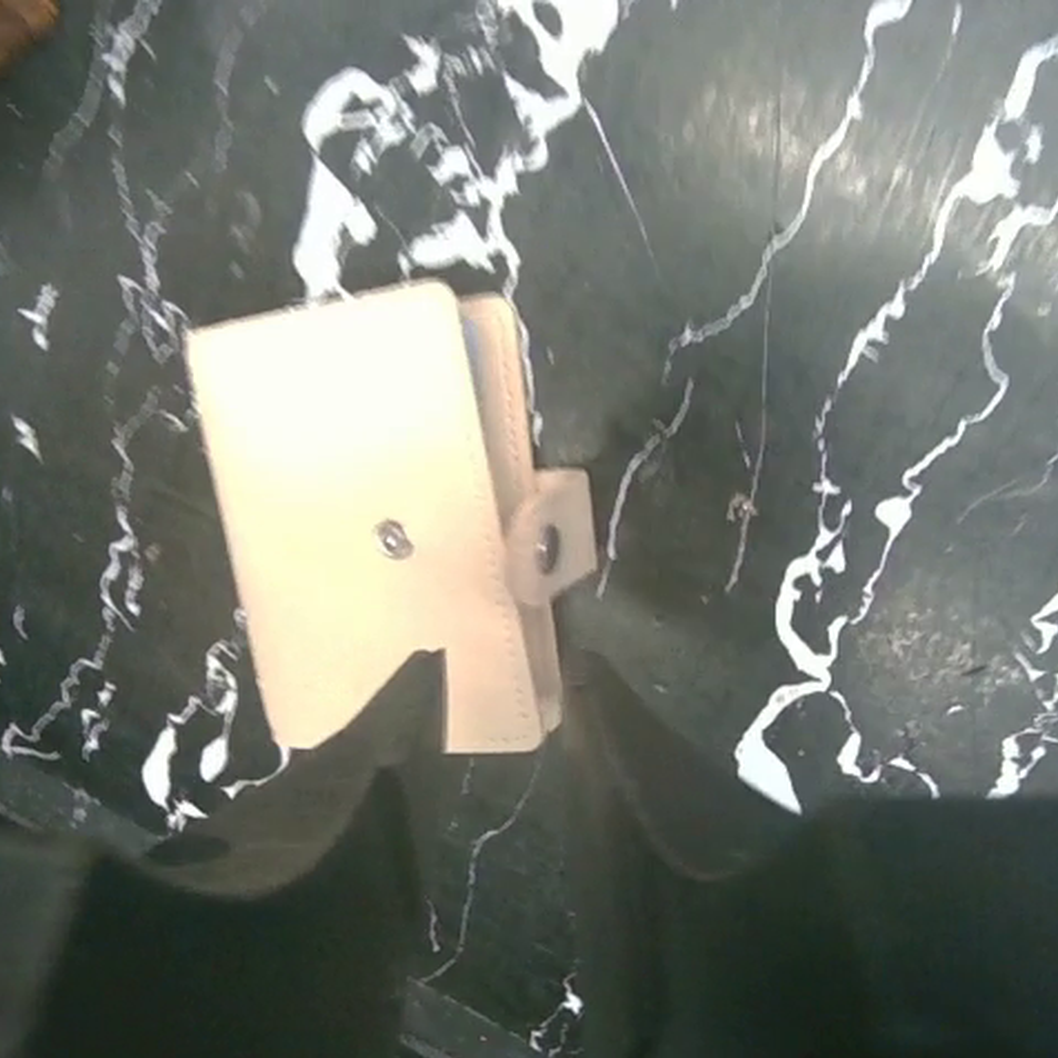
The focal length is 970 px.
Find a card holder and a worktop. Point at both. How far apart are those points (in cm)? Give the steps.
Card holder: pixel (361, 523), depth ≈ 21.5 cm
Worktop: pixel (1016, 334), depth ≈ 19.1 cm
Offset across the image ≈ 13.9 cm
Depth offset = 21.5 - 19.1 = 2.4 cm
Straight-line distance = √(offset across the image² + depth offset²) = √(13.9² + 2.4²) = 14.1 cm
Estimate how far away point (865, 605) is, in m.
0.212
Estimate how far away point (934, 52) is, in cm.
18.2
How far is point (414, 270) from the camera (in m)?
0.219
